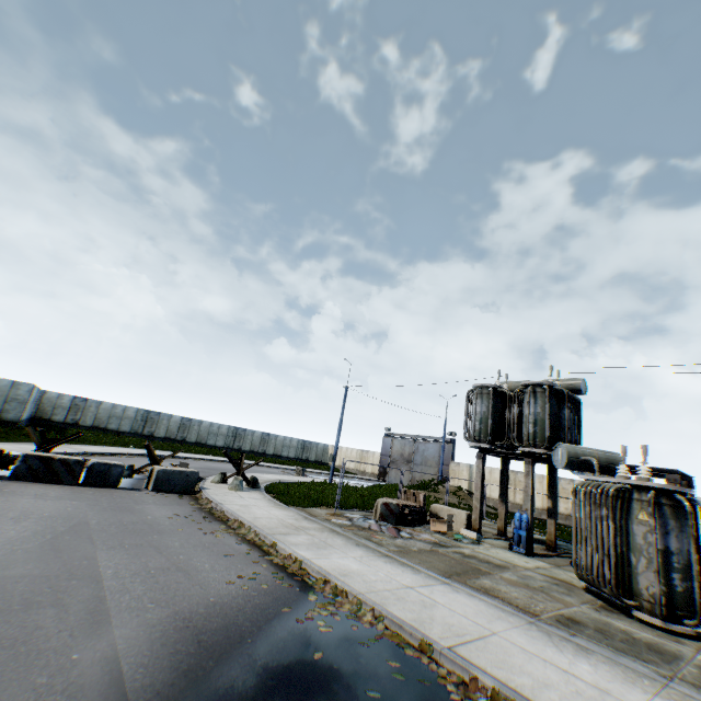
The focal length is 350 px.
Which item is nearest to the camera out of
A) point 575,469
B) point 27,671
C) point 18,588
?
point 27,671

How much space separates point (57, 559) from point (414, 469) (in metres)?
39.9

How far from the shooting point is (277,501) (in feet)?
53.0

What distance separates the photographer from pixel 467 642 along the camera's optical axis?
530 centimetres

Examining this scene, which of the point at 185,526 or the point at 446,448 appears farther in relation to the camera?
the point at 446,448

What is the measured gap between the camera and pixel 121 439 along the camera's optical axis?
3194 cm

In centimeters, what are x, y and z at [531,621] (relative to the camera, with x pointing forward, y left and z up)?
(659, -341, -509)

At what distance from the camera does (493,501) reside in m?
33.8

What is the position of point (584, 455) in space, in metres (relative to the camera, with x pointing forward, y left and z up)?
(10.80, -7.21, -3.22)

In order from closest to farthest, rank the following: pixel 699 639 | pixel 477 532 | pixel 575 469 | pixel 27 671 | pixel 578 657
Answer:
pixel 27 671
pixel 578 657
pixel 699 639
pixel 575 469
pixel 477 532

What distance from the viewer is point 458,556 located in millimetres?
10711

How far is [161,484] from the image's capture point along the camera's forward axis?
13.6 meters

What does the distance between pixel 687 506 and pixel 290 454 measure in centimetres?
4881

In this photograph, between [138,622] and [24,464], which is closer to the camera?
[138,622]

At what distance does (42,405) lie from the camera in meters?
35.5

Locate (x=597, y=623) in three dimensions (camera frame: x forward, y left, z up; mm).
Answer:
(7098, -5002, -5534)

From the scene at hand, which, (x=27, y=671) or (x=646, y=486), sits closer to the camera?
(x=27, y=671)

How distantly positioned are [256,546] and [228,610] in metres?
3.66

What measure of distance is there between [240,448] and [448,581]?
143 feet

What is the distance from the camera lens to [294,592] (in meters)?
6.52

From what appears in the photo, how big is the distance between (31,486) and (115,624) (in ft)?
30.5

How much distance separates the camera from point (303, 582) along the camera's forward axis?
7.08 metres

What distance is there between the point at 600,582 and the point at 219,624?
28.3 feet
